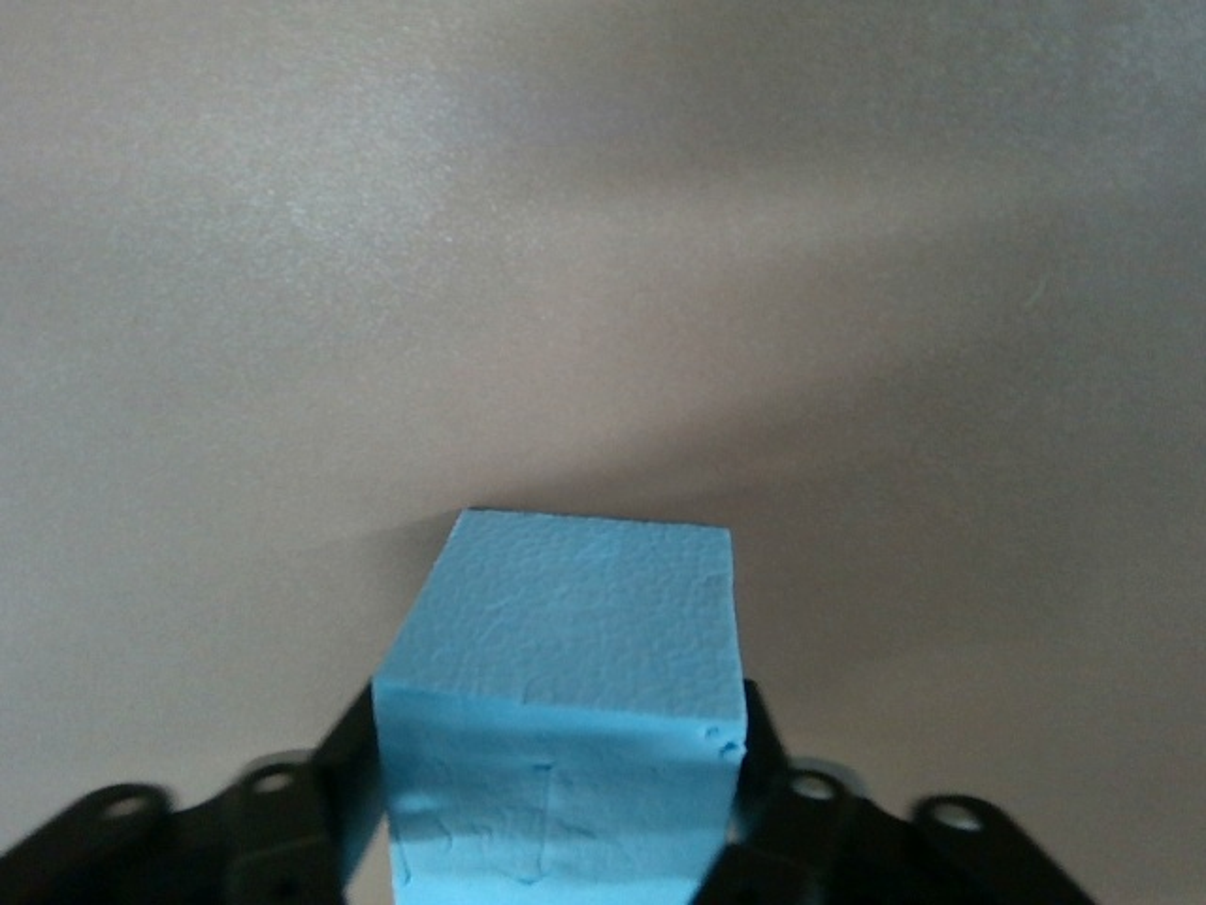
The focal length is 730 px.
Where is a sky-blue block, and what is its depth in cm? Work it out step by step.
Location: (558, 698)
Opposite edges: (375, 707), (743, 707)
Size in pixels = 743 - 375 = 368 px
Physical size: about 5.6 cm
Distance from the camera = focal length * physical size / size in pixels = 730 * 5.6 / 368 = 11.1 cm
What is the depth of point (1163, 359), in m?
0.14
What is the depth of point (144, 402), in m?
0.15
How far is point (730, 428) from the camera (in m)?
0.15
